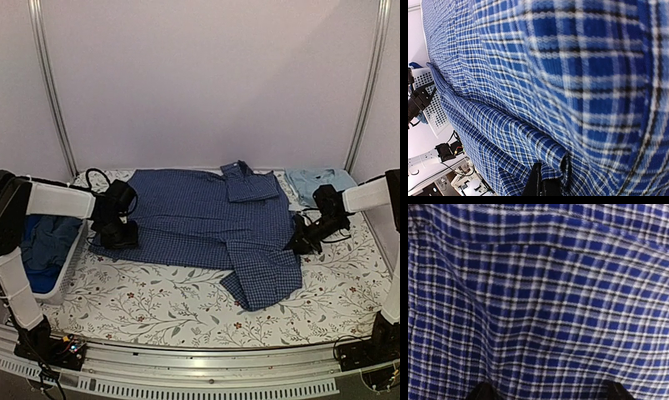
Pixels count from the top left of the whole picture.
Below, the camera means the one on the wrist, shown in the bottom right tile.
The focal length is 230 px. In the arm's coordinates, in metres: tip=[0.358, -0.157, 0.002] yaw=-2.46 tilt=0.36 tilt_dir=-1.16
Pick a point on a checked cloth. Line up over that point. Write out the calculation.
Checked cloth: pixel (551, 285)
Spot straight below the gripper: (550, 393)
Offset right in the picture ~ 0.001 m
Offset up in the picture ~ 0.048 m
Picture right, in the arm's axes = (cos(yaw), sin(yaw)) = (cos(-2.46), sin(-2.46)) = (-0.777, -0.630)
Picture up, in the arm's axes = (-sin(yaw), cos(yaw)) = (0.630, -0.777)
Move = offset right * picture right + offset up * picture up = 0.001 * (-0.777, -0.630) + 0.048 * (0.630, -0.777) = (0.029, -0.038) m
Target = tip + move = (0.358, -0.157) + (0.029, -0.038) = (0.387, -0.195) m
Distance to move = sqrt(0.029**2 + (-0.038)**2) = 0.048 m
Already lined up (within 0.02 m)? 0.048 >= 0.02, so no
